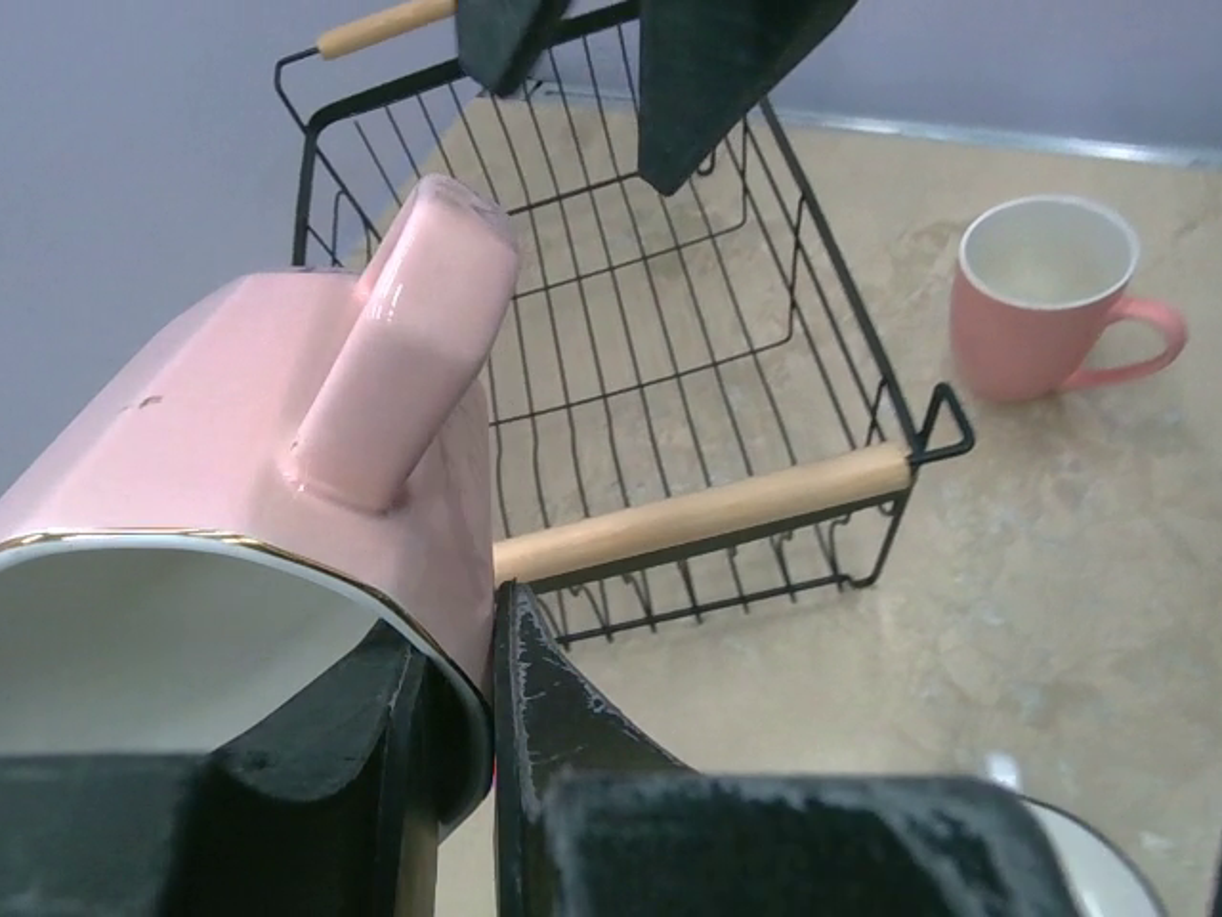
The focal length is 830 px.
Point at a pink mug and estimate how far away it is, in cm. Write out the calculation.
Pixel: (1053, 247)
Endpoints: (1043, 196), (1078, 388)
Apparent span = sqrt((1078 - 1043)^2 + (388 - 196)^2) = 195 px
Real span: about 11.3 cm
Depth = focal length * real span / apparent span = 830 * 11.3 / 195 = 48.1 cm
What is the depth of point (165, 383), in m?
0.128
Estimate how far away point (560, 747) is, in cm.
7.7
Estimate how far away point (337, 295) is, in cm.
15.0
